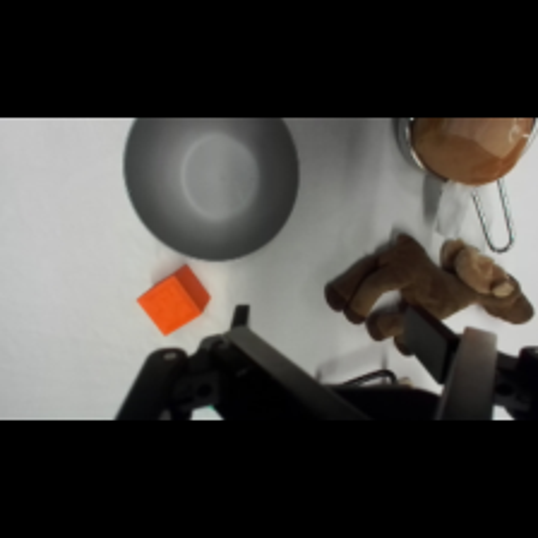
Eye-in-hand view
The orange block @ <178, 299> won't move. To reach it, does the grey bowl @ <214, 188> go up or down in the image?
Down

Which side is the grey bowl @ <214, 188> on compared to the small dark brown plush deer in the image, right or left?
Left

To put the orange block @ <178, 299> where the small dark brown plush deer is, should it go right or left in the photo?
Right

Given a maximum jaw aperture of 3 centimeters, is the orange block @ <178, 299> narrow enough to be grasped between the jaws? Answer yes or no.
No

